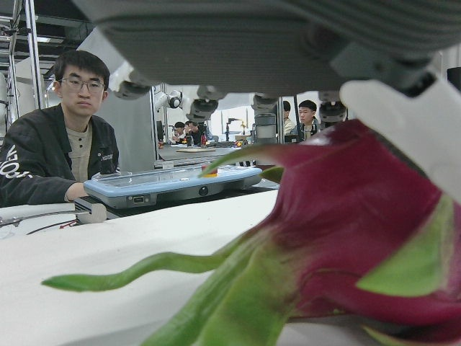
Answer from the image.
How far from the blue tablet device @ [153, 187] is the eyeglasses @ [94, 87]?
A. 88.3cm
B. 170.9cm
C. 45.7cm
A
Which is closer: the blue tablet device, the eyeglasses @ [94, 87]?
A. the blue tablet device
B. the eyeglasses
A
